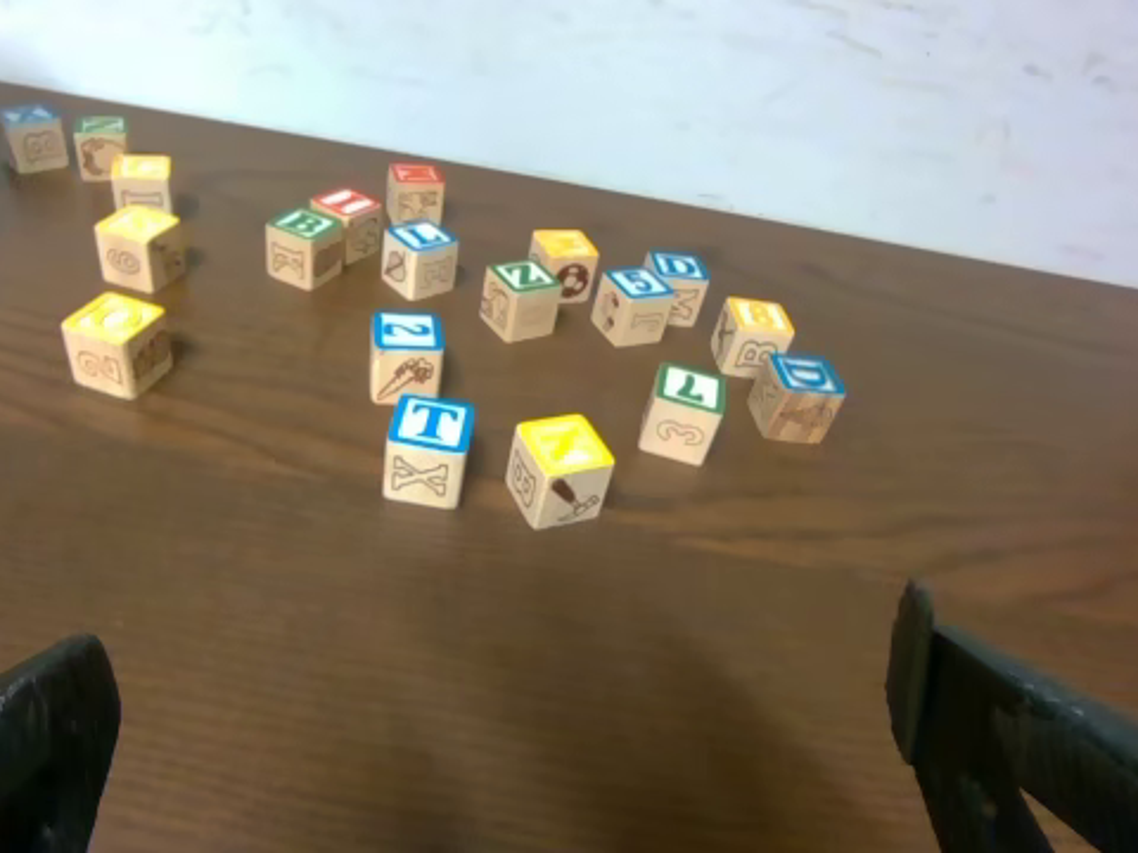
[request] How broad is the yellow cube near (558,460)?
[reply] 4.0 cm
